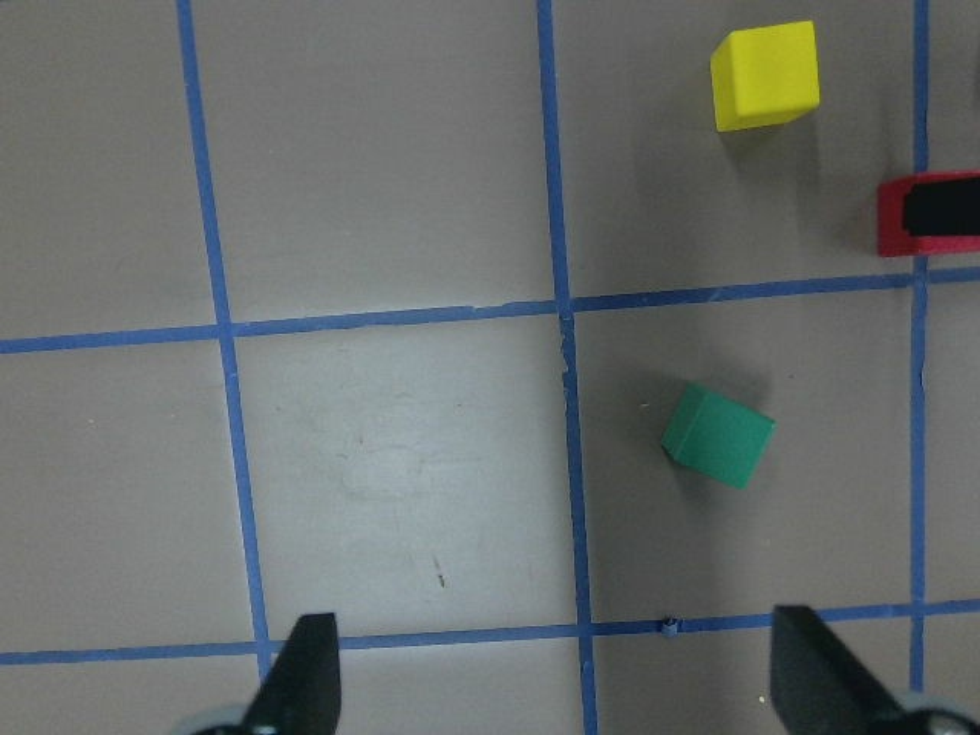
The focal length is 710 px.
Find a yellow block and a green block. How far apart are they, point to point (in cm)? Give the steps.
Yellow block: pixel (763, 68), depth ≈ 42.2 cm
Green block: pixel (715, 437), depth ≈ 45.0 cm
Offset across the image ≈ 22.3 cm
Depth offset = 45.0 - 42.2 = 2.8 cm
Straight-line distance = sqrt(offset across the image^2 + depth offset^2) = sqrt(22.3^2 + 2.8^2) = 22.5 cm
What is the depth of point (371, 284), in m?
0.50
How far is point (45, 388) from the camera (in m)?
0.51
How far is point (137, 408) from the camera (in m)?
0.51
